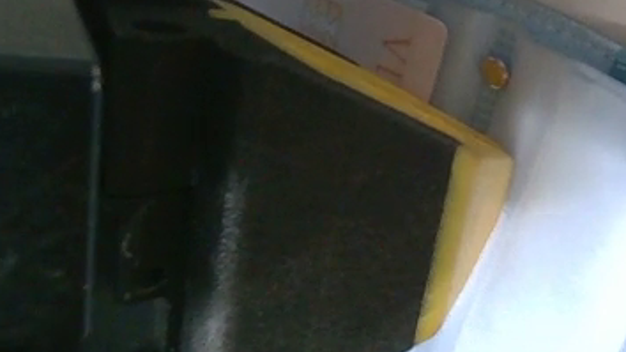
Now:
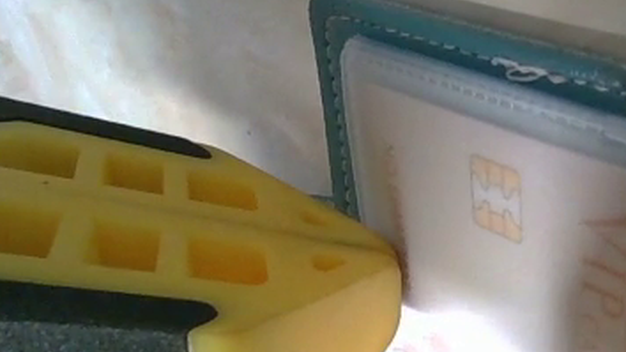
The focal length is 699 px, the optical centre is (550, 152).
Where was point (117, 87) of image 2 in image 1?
out of view
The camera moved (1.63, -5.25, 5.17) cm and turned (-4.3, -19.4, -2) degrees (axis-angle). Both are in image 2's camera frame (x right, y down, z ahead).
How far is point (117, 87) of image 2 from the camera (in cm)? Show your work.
Same point in image 1: out of view, so can't triangulate
Estimated depth ≈ 18.2 cm
